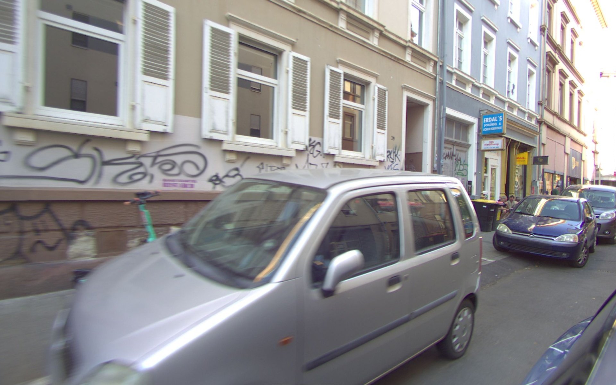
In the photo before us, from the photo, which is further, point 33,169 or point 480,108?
point 480,108

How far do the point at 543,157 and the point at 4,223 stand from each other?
762 inches

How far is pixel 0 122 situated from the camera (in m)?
3.66

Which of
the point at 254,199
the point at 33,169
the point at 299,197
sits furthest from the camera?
the point at 33,169

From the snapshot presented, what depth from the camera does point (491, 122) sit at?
1140cm

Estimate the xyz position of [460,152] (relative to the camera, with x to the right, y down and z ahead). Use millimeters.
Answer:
(5541, -1248, 11243)

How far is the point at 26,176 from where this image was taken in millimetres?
3802

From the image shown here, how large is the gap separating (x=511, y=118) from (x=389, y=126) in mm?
8040

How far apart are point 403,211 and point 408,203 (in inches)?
58.2

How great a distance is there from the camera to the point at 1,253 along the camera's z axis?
3.62 metres

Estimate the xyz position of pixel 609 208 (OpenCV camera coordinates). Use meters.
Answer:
(9.39, 0.58, 9.77)

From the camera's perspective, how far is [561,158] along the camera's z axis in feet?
62.8

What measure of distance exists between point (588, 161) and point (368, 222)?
29.7 metres

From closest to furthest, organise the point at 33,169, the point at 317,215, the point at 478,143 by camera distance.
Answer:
1. the point at 317,215
2. the point at 33,169
3. the point at 478,143

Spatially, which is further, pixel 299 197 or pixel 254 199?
pixel 254 199

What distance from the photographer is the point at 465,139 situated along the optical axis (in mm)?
11476

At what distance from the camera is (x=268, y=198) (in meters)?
2.15

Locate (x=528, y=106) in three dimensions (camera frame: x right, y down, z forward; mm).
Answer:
(10518, -3688, 14938)

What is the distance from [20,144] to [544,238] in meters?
9.00

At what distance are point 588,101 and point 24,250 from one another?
3339 cm

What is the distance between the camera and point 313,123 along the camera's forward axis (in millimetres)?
6636

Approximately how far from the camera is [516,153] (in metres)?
14.3

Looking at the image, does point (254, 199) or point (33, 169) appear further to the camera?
point (33, 169)
